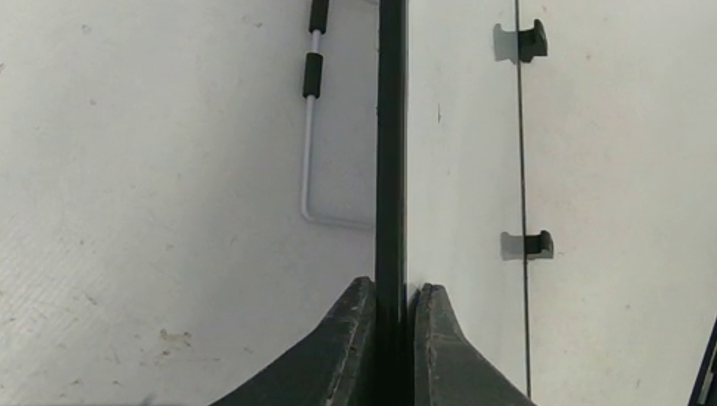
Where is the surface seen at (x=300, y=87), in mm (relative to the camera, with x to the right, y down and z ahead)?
(-33, -68, 388)

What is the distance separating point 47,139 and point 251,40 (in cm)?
12.3

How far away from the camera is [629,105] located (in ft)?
1.69

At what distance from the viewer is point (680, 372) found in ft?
1.58

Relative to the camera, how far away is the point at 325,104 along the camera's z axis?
0.39 meters

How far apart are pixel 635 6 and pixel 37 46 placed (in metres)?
0.47

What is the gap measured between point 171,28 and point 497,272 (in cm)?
24.3

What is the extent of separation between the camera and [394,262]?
0.13m

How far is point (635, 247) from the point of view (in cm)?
48.7

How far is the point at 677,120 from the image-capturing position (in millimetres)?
543

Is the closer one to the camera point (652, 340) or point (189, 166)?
point (189, 166)

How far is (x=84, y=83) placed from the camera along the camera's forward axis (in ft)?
1.11

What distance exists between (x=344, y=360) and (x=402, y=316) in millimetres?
34

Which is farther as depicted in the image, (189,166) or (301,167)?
(301,167)

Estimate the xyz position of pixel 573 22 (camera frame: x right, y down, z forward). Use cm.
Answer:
(17.5, -14.6, 50.7)

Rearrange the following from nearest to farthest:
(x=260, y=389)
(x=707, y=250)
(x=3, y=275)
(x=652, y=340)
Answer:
(x=260, y=389)
(x=3, y=275)
(x=652, y=340)
(x=707, y=250)

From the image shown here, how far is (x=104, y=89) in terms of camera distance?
340mm

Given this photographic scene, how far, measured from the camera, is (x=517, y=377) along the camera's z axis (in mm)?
409

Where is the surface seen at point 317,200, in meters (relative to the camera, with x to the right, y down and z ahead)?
(-0.023, -0.001, 0.378)

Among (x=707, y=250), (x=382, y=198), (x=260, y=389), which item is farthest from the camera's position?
(x=707, y=250)

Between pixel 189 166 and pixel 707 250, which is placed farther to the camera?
pixel 707 250

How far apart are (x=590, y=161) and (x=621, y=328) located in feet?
0.43

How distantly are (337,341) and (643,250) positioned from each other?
1.483 feet
